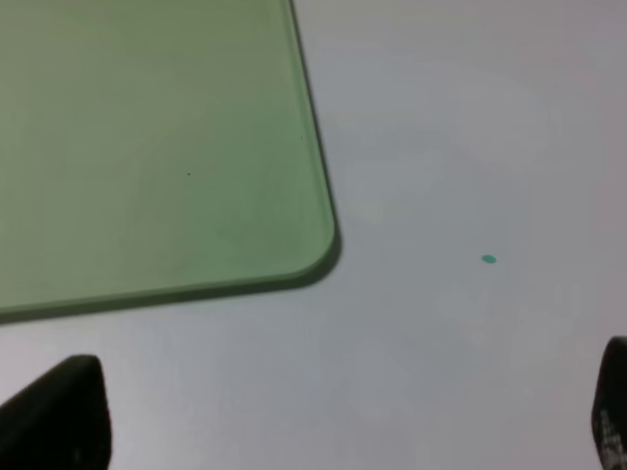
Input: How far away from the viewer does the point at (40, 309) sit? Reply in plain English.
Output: Along the camera's viewing axis, the point at (40, 309) is 14.6 inches out.
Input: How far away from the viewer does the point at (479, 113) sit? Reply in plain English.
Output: The distance between the lens and the point at (479, 113) is 18.1 inches.
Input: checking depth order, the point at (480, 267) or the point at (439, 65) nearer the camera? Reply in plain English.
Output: In the depth comparison of the point at (480, 267) and the point at (439, 65), the closer one is the point at (480, 267).
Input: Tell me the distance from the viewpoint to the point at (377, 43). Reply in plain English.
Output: Measured from the camera, the point at (377, 43) is 19.3 inches away.
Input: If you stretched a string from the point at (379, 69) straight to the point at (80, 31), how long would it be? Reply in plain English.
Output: distance from the point at (379, 69) to the point at (80, 31) is roughly 8.5 inches
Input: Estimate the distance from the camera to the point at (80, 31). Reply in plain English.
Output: In this image, the depth of the point at (80, 31) is roughly 18.7 inches.
